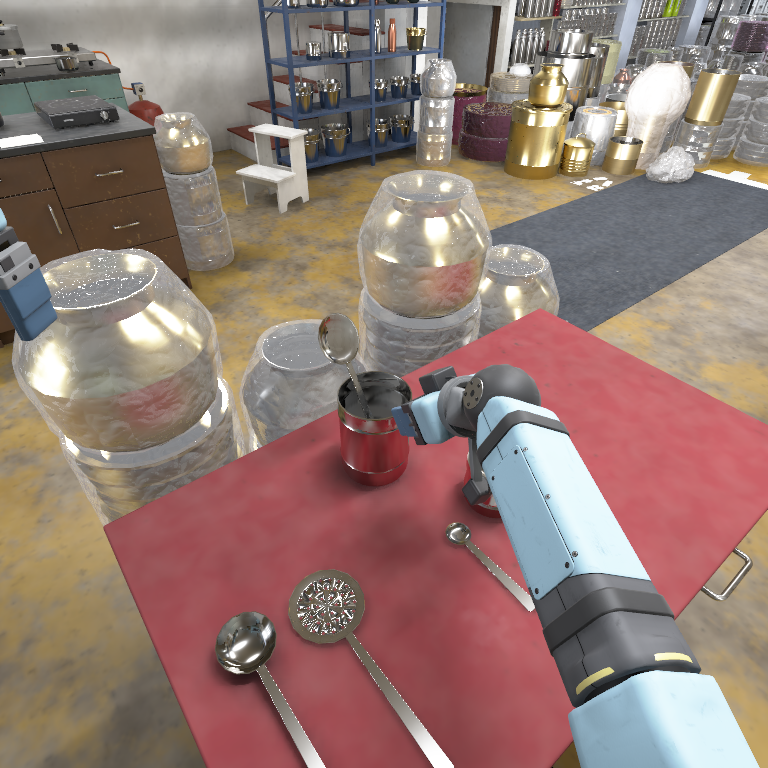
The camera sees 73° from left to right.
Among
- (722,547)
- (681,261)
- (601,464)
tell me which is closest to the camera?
(722,547)

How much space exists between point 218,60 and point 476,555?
526.0cm

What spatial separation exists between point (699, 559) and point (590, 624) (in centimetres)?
51.8

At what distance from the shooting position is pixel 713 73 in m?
4.474

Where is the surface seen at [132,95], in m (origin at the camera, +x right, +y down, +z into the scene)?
(-2.127, -2.440, 4.346)

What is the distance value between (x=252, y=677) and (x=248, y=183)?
384.8cm

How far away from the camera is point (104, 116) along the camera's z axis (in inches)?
93.65

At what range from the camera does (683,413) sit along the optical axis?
37.87 inches

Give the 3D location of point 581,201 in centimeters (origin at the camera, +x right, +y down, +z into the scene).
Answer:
(154.6, -142.9, 402.4)

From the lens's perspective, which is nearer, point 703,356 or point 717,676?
point 717,676

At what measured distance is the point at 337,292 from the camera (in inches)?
114.38

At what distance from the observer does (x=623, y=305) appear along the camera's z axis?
110.54 inches

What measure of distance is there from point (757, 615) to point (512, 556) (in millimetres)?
1244

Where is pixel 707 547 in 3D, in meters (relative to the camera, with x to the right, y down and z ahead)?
(0.467, 0.236, 0.742)

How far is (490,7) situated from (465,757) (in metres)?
6.530

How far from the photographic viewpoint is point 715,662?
1.381m

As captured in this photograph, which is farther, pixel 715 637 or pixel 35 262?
pixel 715 637

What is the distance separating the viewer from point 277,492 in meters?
0.813

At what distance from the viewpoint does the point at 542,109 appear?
413.5cm

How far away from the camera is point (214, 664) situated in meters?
0.614

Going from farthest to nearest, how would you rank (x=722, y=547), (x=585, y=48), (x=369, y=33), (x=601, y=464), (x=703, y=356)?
(x=585, y=48) > (x=369, y=33) > (x=703, y=356) > (x=601, y=464) > (x=722, y=547)

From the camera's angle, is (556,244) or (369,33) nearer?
(556,244)

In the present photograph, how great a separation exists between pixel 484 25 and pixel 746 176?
10.046ft
